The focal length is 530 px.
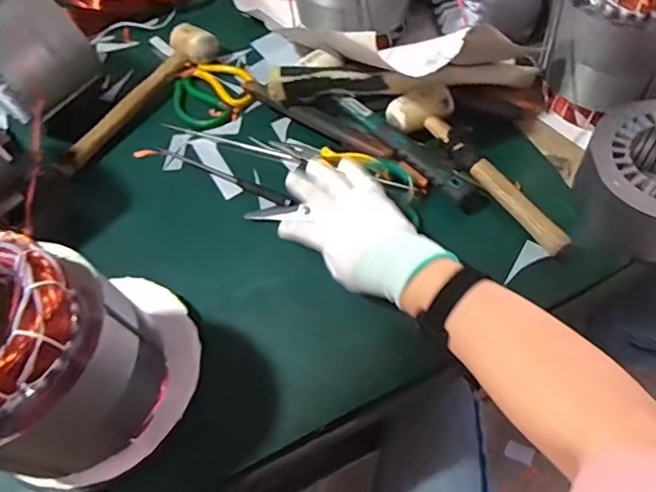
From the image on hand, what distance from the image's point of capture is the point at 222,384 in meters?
0.563

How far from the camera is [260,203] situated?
624mm

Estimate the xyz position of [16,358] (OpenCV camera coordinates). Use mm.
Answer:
(-186, 68, 335)

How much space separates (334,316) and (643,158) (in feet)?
1.229

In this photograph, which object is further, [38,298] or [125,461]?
[125,461]

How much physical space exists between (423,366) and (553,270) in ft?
0.556

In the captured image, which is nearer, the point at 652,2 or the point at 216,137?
the point at 652,2

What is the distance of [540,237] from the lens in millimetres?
507

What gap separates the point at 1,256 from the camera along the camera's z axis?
383 mm

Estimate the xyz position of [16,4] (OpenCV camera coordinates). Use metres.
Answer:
(-0.340, -0.265, 0.625)

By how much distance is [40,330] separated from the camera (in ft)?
1.142

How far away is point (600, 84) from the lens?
0.556 meters

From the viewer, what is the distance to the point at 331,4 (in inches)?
26.96

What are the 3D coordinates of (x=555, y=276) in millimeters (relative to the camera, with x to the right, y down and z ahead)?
(229, 30, 510)

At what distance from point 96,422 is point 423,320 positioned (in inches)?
10.33

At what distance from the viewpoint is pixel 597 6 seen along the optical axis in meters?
0.520

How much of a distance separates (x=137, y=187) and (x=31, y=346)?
1.152 ft

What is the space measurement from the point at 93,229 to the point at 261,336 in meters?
0.237

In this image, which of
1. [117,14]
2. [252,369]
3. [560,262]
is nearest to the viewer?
[560,262]

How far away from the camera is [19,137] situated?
0.683 meters

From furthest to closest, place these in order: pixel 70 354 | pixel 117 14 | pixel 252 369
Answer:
1. pixel 117 14
2. pixel 252 369
3. pixel 70 354

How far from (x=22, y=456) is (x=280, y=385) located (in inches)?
8.14

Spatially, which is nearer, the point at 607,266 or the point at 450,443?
the point at 607,266
